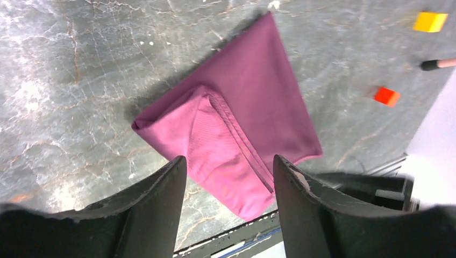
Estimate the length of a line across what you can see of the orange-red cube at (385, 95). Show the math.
True size ~ 3.7 cm
Endpoints: (377, 92), (397, 101)
Size in pixels = sqrt((397 - 377)**2 + (101 - 92)**2) = 22 px
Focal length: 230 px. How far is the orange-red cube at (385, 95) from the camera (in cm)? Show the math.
Depth = focal length * true size / size in pixels = 230 * 3.7 / 22 = 38.7 cm
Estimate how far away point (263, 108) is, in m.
0.277
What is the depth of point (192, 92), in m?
0.197
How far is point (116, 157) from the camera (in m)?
0.216
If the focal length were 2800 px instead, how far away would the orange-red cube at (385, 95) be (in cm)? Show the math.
Depth = focal length * true size / size in pixels = 2800 * 3.7 / 22 = 470.9 cm
